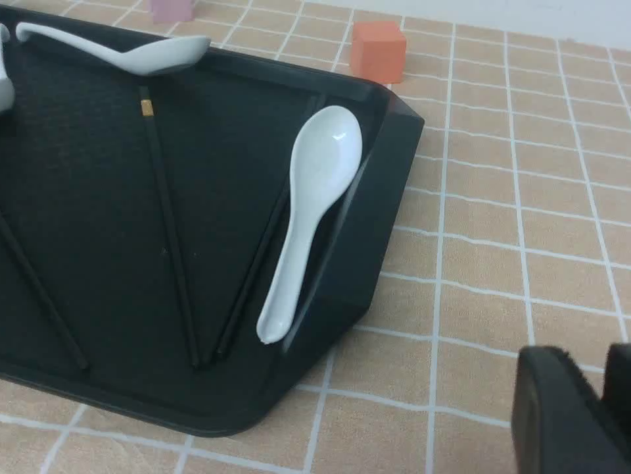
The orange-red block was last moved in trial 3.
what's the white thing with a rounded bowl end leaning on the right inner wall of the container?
A white spoon
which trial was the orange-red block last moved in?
It was last moved in trial 3.
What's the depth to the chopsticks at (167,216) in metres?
Approx. 0.349 m
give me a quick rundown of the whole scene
A black tray holding white spoons and thin dark sticks sits on a tan surface with a white grid pattern. An orange-red block and a pinkish-purple block are behind it. Part of a dark gripper shows at the lower right.
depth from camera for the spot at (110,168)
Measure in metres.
Approx. 0.379 m
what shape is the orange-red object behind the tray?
It's a cube-like block.
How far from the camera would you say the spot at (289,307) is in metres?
Approx. 0.282 m
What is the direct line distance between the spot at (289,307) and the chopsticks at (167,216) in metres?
Approx. 0.108 m
